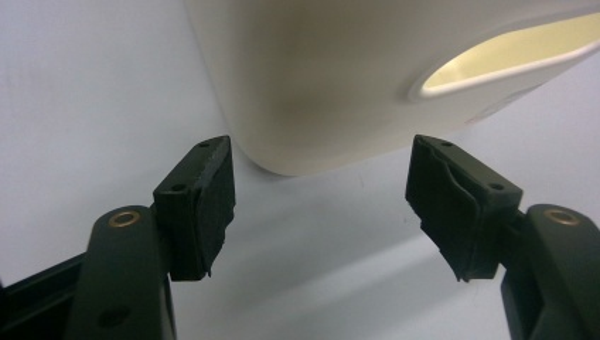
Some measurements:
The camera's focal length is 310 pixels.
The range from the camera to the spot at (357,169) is 17.7 cm.
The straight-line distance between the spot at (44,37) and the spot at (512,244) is 23.3 cm.
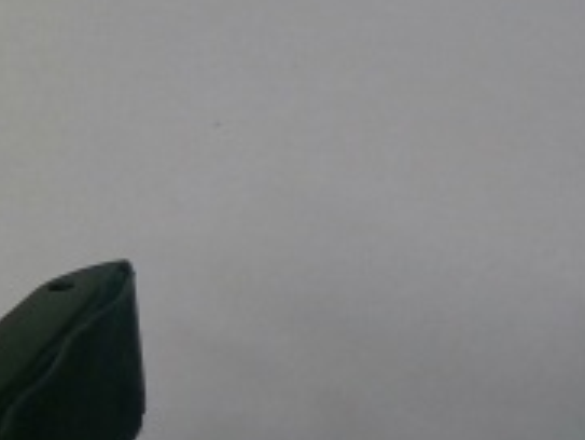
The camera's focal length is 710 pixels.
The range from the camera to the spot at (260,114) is 18.3 cm.
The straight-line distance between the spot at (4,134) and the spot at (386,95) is 10.0 cm.
